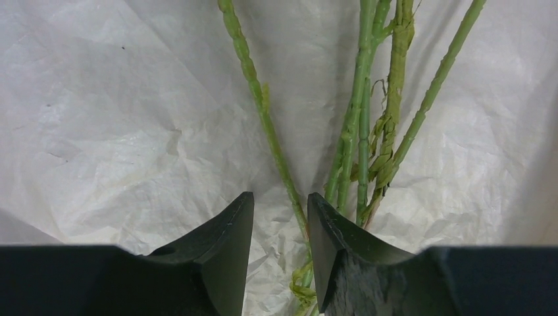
If I'm looking through this camera, how far away is the spot at <60, 114> (cm)? Format: JSON Answer: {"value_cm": 12.3}
In terms of distance to the camera, which is greater: the spot at <328, 52> or the spot at <447, 145>? Format: JSON Answer: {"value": "spot at <447, 145>"}
Where along the depth axis is the spot at <257, 175>, counting from the camera (cm)? Format: JSON Answer: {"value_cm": 14.3}
Need depth of the spot at <50, 42> from the camera. In cm, please. Format: JSON Answer: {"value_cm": 11.4}
What's the z-distance of the spot at <470, 166> from the camera (cm)? Format: JSON Answer: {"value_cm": 15.6}
